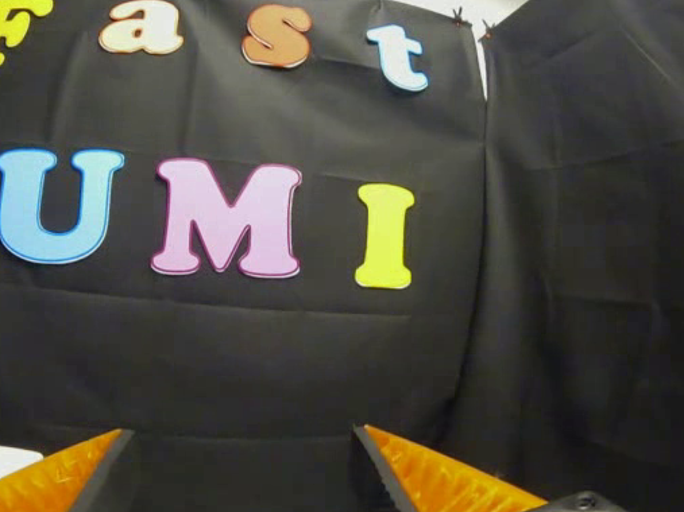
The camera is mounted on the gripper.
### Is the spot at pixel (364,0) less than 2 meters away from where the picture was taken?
Yep

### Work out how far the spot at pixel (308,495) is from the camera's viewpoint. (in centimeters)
Somewhere near 100.6 centimeters.

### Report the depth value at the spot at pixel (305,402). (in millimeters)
About 1016 millimeters from the camera.

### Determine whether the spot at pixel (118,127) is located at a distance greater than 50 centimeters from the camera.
Yep

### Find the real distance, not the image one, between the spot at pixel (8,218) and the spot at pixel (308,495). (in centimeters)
109.2 centimeters

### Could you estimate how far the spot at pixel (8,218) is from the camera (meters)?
Approximately 0.788 meters.

